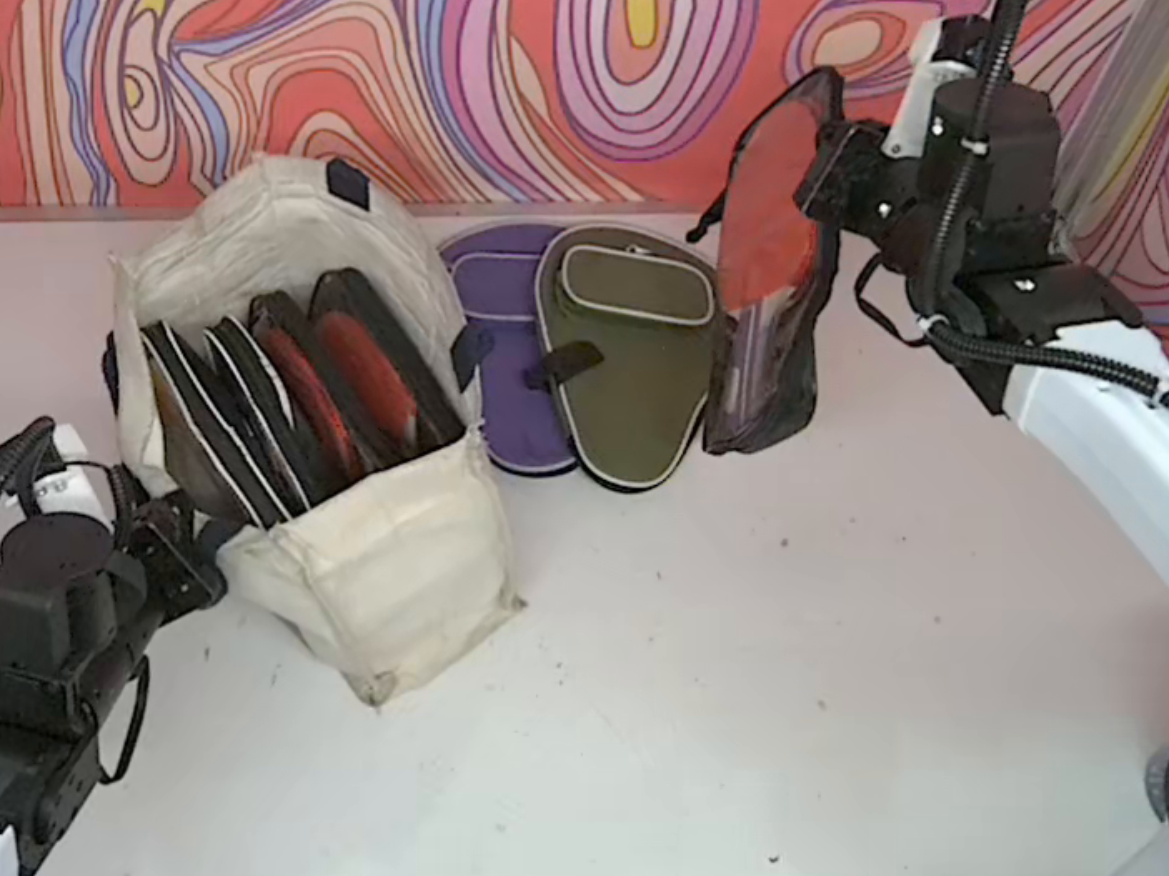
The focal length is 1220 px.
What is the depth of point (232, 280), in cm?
96.0
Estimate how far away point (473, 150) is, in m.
1.22
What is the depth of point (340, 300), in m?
0.96
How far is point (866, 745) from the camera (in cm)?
91.0
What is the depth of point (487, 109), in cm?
117.8
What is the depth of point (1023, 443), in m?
1.05
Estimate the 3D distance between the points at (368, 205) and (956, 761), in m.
0.61
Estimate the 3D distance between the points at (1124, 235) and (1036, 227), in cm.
62.5
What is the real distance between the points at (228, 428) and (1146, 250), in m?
0.87
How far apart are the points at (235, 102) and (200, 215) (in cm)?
31.4
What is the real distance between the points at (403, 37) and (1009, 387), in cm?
66.7
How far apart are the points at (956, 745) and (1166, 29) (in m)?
0.65
